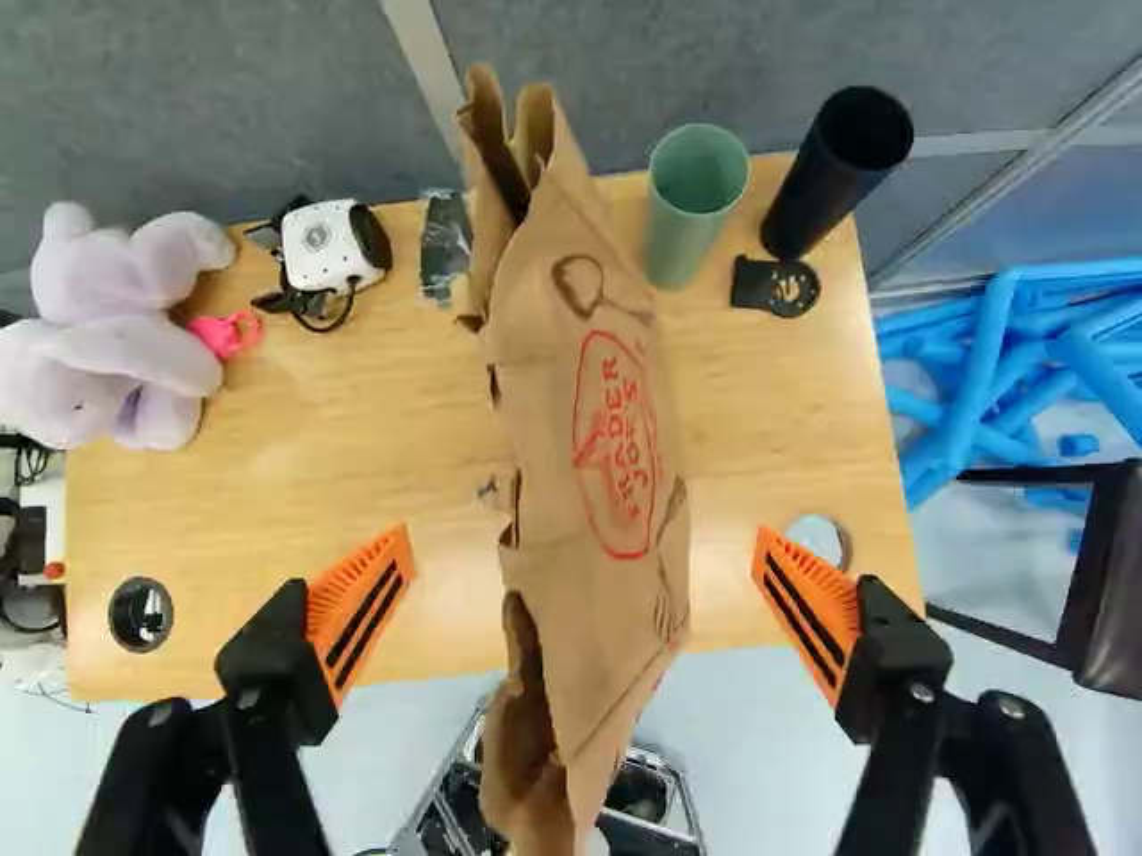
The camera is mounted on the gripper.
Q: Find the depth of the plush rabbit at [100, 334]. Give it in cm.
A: 40.6 cm.
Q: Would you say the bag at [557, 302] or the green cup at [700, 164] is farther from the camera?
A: The green cup.
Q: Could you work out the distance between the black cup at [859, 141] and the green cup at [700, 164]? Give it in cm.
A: 16.1 cm.
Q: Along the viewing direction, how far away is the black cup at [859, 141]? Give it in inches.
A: 16.4 in.
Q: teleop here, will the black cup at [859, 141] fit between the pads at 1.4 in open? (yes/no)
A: No.
